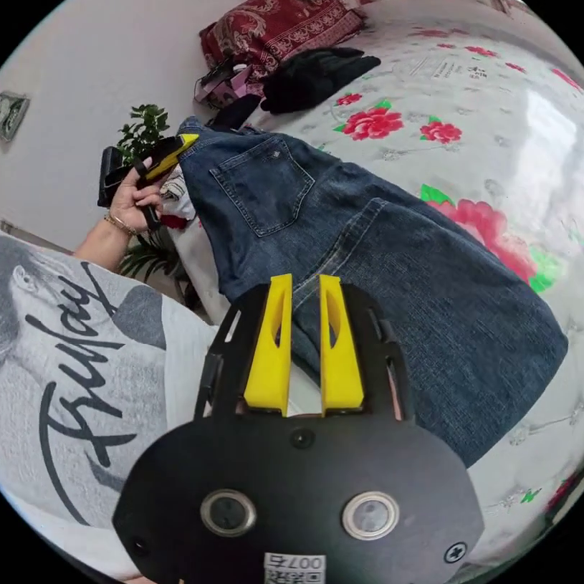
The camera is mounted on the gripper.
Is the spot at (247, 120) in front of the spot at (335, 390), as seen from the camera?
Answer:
no
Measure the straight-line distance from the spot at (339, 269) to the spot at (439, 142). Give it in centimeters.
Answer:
33.5 cm
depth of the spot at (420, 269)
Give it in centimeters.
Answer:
23.6 cm
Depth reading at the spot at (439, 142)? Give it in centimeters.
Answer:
26.1 cm
